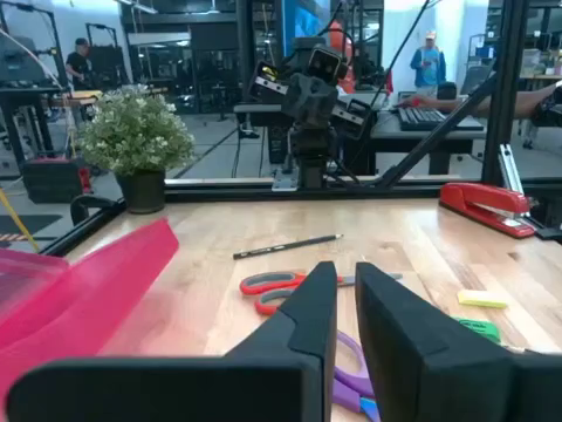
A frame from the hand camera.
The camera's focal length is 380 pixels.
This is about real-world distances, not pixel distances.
[INFO] point-to-point distance point (426,256)–point (20,148): 4.2 metres
[INFO] point-to-point distance point (213,120)–point (219,77): 0.5 metres
[INFO] point-to-point distance point (124,134)–point (66,348): 0.4 metres
[INFO] point (219,77) distance from lens: 4.5 metres
